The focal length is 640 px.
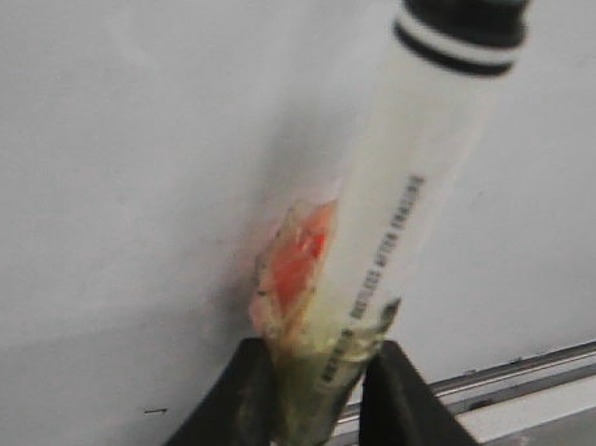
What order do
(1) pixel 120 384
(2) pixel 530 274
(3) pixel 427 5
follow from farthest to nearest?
(2) pixel 530 274, (1) pixel 120 384, (3) pixel 427 5

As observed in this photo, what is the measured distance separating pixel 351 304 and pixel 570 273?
0.11 meters

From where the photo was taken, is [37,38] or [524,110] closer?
[37,38]

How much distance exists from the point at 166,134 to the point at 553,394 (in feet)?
0.75

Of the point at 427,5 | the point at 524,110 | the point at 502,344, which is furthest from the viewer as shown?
the point at 502,344

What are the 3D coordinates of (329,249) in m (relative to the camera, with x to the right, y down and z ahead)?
(0.005, 0.004, 0.097)

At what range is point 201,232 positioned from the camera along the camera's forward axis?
4.68 inches

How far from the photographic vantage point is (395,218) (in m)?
0.09

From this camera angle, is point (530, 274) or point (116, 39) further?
point (530, 274)

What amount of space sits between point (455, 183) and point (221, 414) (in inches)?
2.83

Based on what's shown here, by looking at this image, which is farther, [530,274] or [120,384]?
[530,274]

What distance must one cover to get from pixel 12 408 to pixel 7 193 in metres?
0.06

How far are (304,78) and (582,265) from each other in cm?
12.0

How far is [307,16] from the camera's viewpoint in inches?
3.65

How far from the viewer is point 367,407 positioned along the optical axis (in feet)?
0.36

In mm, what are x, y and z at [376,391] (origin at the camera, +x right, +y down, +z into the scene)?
(12, 26, 101)

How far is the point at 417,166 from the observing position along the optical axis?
80mm

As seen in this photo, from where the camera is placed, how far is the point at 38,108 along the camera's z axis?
9.0 centimetres

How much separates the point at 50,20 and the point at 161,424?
11.4 centimetres

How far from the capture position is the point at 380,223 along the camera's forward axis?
8.7 centimetres

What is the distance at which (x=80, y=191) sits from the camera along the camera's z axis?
0.10 meters

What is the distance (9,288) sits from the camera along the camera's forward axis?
0.11 metres

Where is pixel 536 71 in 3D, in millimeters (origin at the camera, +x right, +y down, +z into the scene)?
(44, -28, 117)
